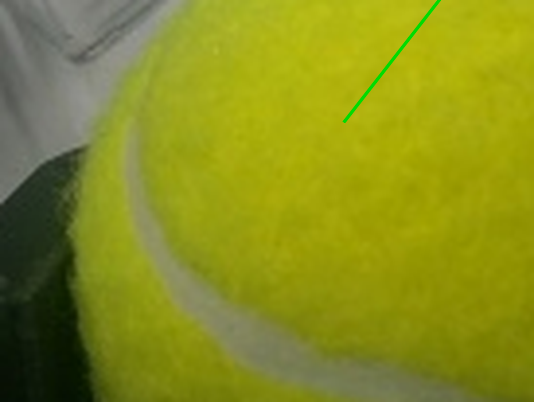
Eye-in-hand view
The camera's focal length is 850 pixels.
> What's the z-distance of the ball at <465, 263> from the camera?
5.3 centimetres or so.
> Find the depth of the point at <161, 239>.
Approximately 6.2 centimetres.
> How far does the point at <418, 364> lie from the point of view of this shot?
Roughly 5.3 centimetres from the viewpoint.
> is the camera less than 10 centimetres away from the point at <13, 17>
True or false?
false
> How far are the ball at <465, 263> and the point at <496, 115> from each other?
Approximately 1.0 centimetres.
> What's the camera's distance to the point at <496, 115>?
The depth is 5.4 centimetres.
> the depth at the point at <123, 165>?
Roughly 6.8 centimetres from the viewpoint.
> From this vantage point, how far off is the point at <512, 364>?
About 5.2 centimetres from the camera.
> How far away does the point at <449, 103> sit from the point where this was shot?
About 5.4 centimetres.
